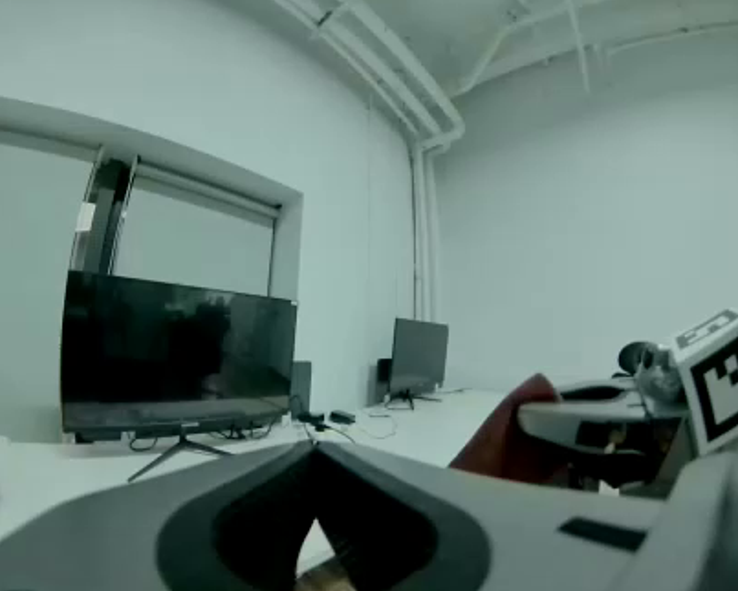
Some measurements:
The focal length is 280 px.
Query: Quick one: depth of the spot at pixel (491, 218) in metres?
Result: 2.11
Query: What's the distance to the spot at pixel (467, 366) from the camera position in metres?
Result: 2.06
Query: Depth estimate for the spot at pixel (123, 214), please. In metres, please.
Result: 0.77
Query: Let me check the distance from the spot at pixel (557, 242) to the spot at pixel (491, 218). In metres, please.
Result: 0.52
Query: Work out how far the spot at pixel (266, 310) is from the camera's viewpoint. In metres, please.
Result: 0.75
